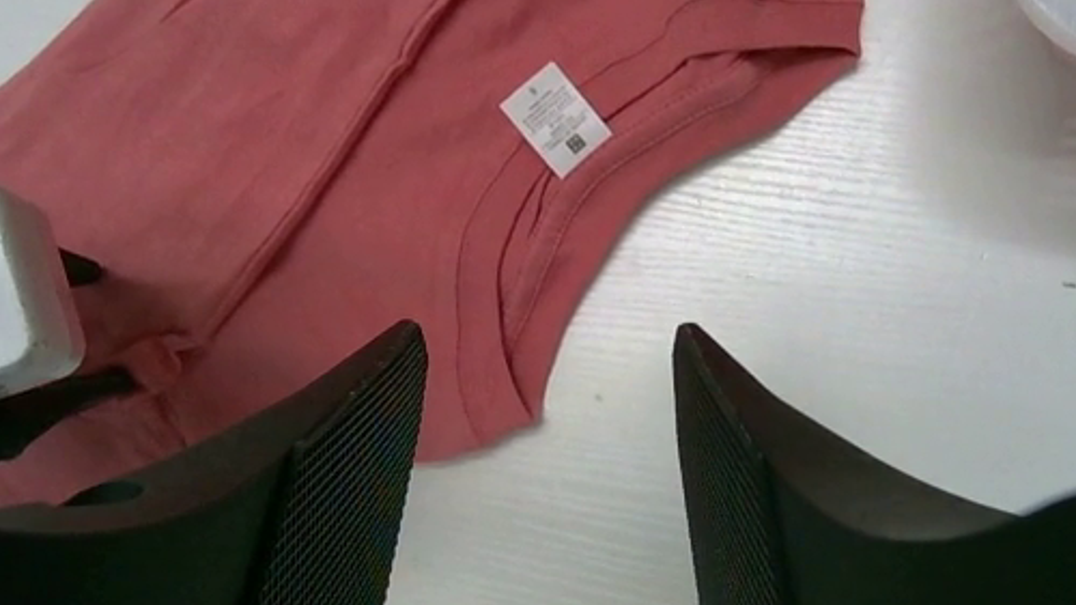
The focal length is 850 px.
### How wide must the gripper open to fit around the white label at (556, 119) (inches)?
1.0 in

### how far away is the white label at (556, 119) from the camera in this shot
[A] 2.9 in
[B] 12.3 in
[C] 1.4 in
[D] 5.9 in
B

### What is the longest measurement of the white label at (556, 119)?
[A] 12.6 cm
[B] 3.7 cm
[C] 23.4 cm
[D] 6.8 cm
B

